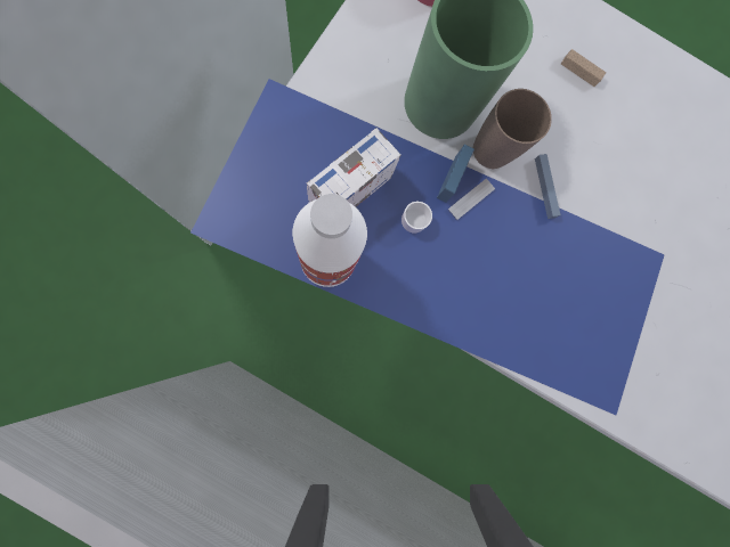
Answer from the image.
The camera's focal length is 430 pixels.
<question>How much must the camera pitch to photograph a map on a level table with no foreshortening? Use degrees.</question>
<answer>Approx. 10 degrees</answer>
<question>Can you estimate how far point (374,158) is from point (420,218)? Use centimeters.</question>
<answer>Approx. 10 cm</answer>
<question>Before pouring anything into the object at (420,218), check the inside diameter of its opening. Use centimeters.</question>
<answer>Approx. 3 cm</answer>
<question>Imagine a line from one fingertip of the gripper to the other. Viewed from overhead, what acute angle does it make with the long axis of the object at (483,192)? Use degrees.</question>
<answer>Approx. 39 degrees</answer>
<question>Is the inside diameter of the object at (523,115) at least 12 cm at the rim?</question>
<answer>No</answer>
